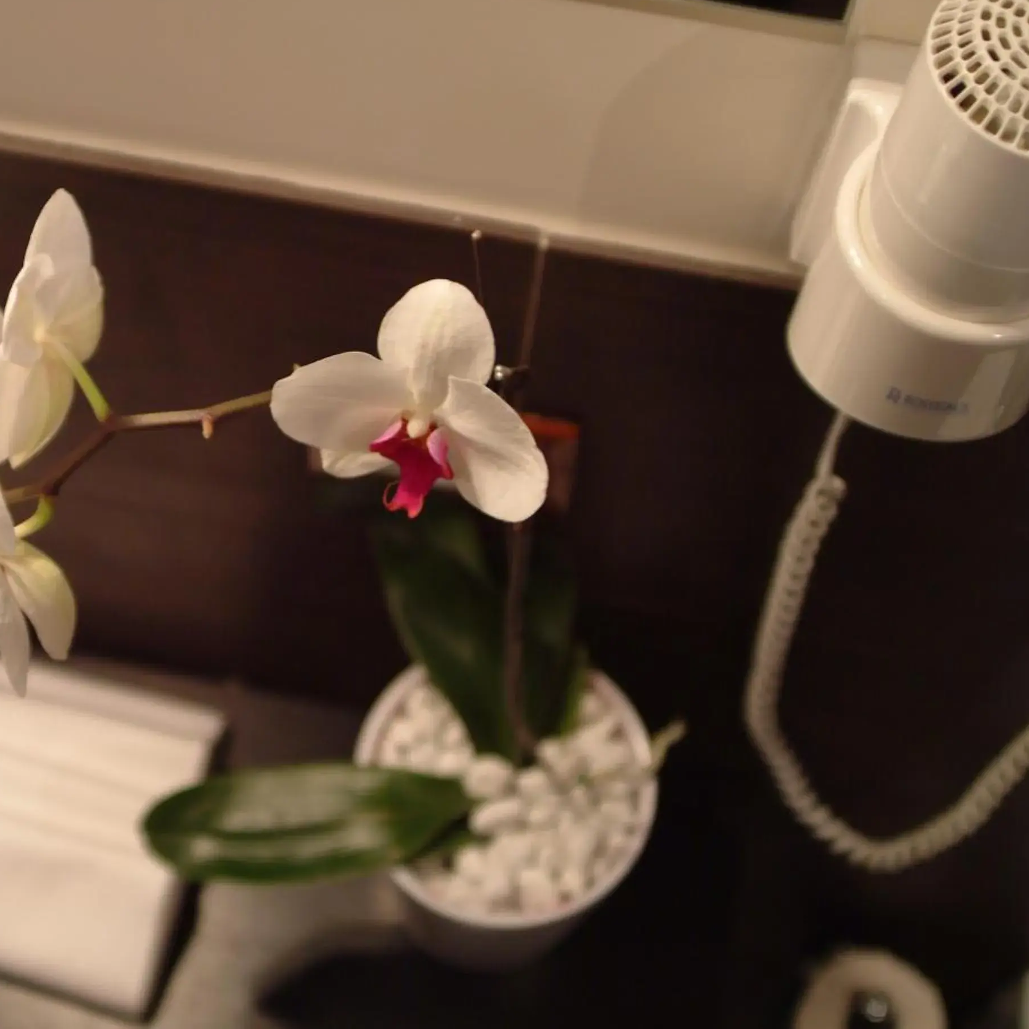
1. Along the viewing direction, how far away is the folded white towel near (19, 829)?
The folded white towel near (19, 829) sits about 82.0cm away.
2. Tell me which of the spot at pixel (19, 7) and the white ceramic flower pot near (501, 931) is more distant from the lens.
I think the white ceramic flower pot near (501, 931).
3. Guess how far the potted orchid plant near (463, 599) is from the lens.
The potted orchid plant near (463, 599) sits about 70.0cm away.
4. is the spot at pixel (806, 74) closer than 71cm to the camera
yes
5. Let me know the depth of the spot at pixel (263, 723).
Approximately 88.2cm.
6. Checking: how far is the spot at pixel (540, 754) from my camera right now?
Roughly 72.3cm.
